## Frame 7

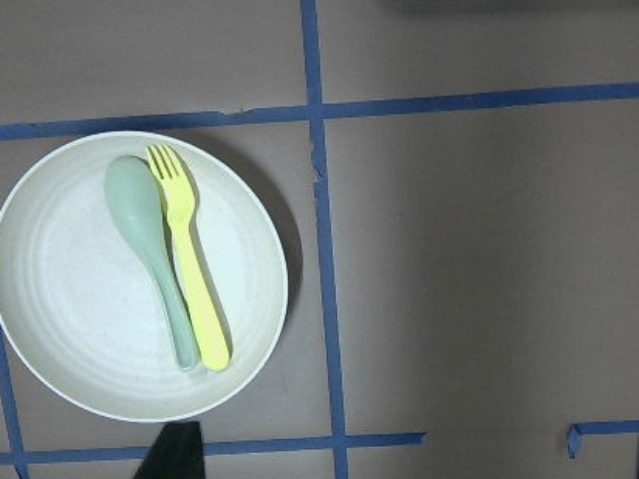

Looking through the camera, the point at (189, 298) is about 500 millimetres away.
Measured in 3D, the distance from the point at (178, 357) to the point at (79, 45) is 218 millimetres.
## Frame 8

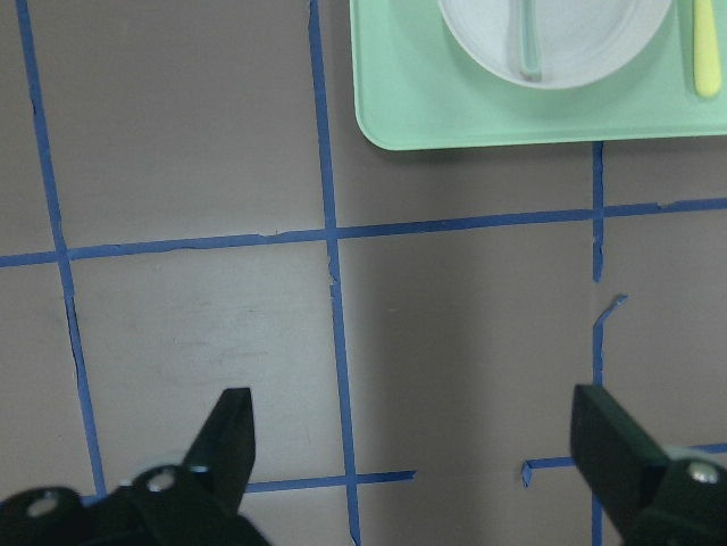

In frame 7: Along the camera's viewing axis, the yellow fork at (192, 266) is 499 millimetres out.
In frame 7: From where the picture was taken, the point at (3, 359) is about 538 millimetres away.
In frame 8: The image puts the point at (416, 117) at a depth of 458 millimetres.
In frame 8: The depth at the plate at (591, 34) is 448 millimetres.
